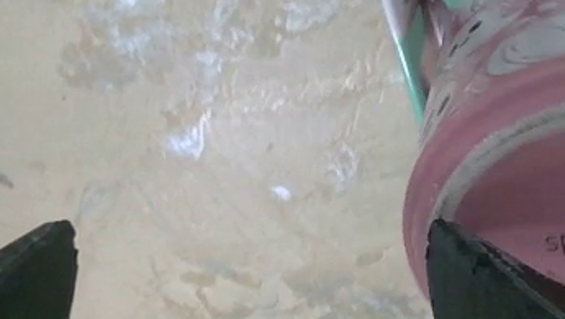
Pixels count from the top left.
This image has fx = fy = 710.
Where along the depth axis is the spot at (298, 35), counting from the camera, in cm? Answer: around 27.4 cm
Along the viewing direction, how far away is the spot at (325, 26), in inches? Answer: around 10.6 in
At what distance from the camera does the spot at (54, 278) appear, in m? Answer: around 0.135 m
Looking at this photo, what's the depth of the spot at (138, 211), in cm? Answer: around 34.4 cm
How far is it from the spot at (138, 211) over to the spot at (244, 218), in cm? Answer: around 5.6 cm
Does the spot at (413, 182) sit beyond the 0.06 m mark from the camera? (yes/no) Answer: yes
